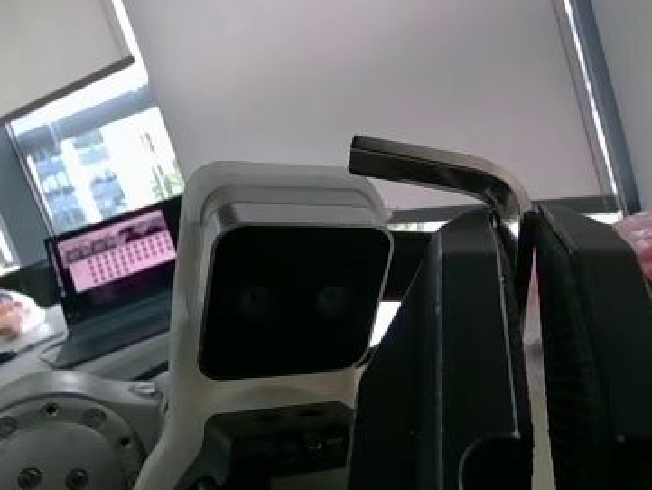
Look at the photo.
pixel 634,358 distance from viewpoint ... 6 cm
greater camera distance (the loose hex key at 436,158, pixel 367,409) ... the loose hex key at 436,158
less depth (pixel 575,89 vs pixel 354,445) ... pixel 354,445
